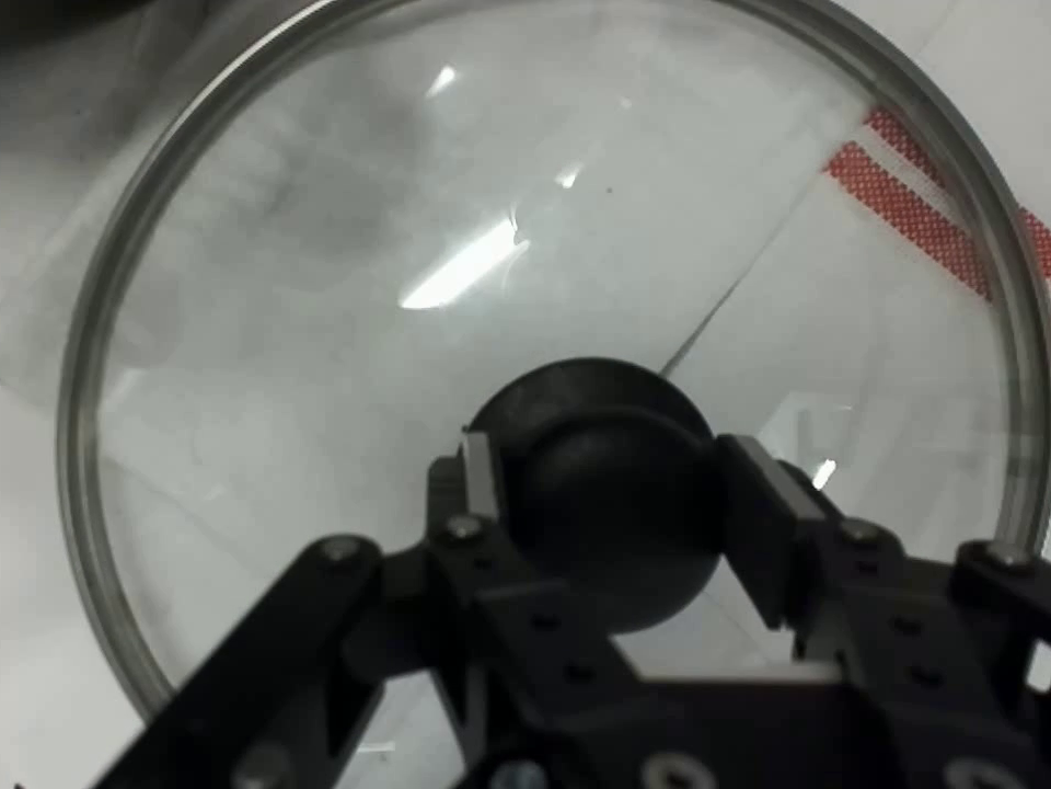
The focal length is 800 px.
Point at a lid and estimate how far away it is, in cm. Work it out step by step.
Position in the image: (469, 193)
Edge pixels: (63, 388), (1015, 210)
Span in the image = √((1015 − 63)² + (388 − 210)²) = 968 px
Actual span ≈ 24.2 cm
Distance from the camera = focal length × actual span / span in the image = 800 × 24.2 / 968 = 20.0 cm
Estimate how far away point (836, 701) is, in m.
0.094
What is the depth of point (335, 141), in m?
0.214
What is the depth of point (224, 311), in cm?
21.9
